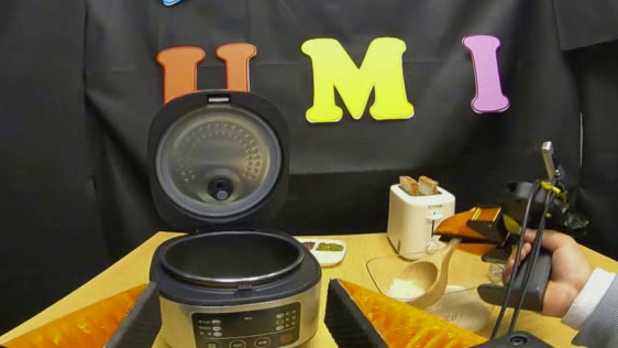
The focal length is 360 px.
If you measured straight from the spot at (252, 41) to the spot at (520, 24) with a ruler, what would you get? 39.8 in
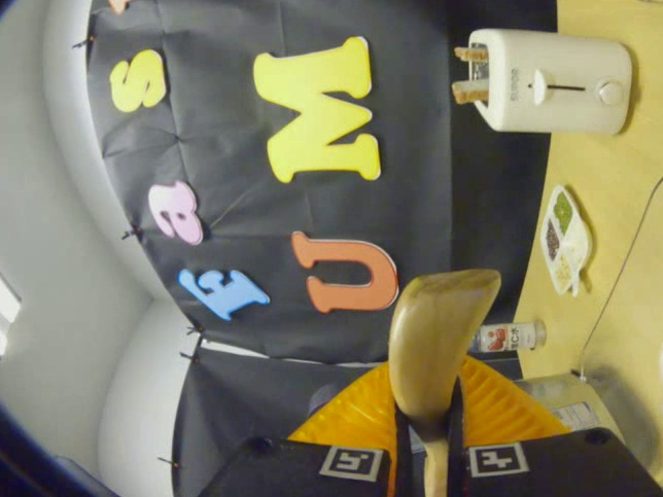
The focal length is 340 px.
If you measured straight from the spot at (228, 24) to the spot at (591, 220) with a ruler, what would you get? 35.5 in
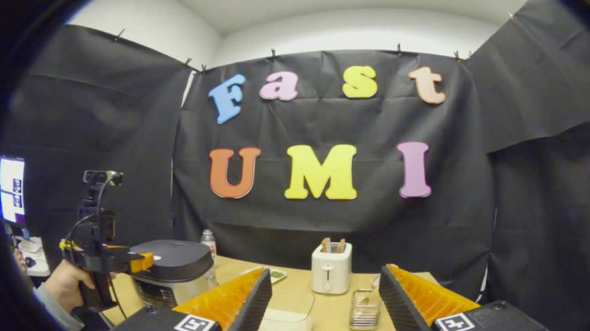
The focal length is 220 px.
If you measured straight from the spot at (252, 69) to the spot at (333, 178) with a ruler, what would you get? 37.3 in
